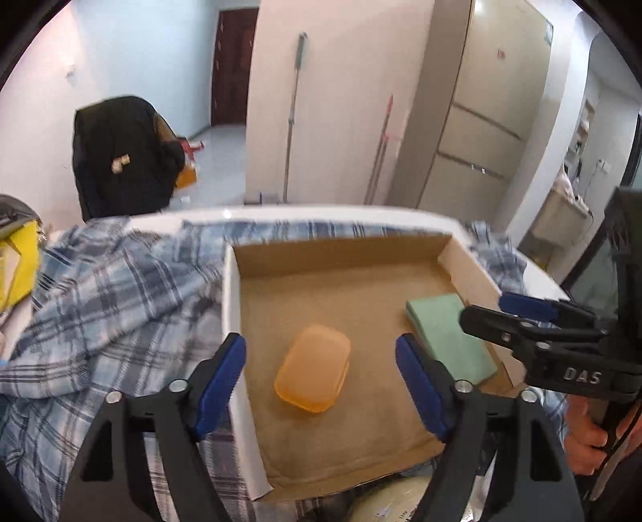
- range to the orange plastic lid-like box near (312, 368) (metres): 0.15
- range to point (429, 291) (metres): 0.24
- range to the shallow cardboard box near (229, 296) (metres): 0.16
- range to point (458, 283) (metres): 0.25
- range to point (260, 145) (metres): 1.31
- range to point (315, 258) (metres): 0.23
